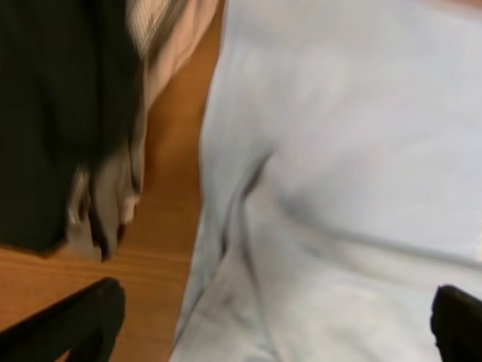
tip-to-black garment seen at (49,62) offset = Left by 10 cm, up by 6 cm, forward by 7 cm
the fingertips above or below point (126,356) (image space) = Above
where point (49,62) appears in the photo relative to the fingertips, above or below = Above
